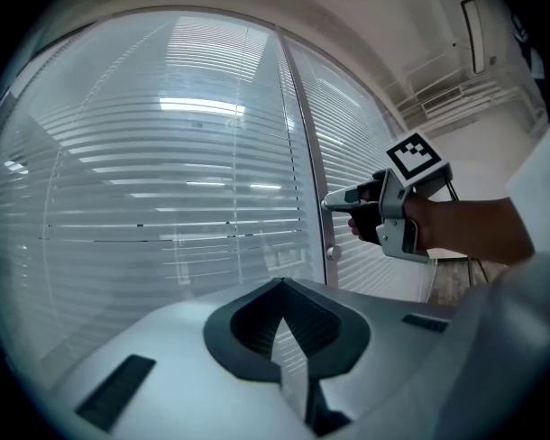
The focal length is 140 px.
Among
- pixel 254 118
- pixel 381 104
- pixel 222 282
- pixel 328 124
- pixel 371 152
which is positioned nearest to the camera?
pixel 222 282

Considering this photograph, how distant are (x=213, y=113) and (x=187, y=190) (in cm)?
15.6

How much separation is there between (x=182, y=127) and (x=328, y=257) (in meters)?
0.351

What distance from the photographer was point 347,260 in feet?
0.938

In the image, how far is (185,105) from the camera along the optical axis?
0.574 ft

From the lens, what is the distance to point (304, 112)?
28.6cm

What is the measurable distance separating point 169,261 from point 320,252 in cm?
25.0

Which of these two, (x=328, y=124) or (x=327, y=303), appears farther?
(x=328, y=124)

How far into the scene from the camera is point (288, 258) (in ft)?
0.743

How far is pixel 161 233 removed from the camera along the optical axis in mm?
151

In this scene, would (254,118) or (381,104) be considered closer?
(254,118)

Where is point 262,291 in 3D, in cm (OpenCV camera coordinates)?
(-0.8, 4.8, 8.5)

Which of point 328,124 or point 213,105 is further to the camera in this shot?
point 328,124

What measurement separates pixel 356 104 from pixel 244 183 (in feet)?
2.557

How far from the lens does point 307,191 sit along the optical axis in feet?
0.859

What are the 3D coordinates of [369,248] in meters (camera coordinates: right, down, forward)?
(0.265, 0.083, 0.332)

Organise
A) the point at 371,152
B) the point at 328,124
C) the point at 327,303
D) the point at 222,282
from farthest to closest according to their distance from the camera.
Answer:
1. the point at 371,152
2. the point at 328,124
3. the point at 222,282
4. the point at 327,303

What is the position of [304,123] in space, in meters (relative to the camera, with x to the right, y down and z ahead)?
(0.069, -0.236, 0.282)

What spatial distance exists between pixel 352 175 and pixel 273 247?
0.308 m

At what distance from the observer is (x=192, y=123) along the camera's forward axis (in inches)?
7.09

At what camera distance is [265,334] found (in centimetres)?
8.4

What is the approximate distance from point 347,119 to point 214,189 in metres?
0.544

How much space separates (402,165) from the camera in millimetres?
118
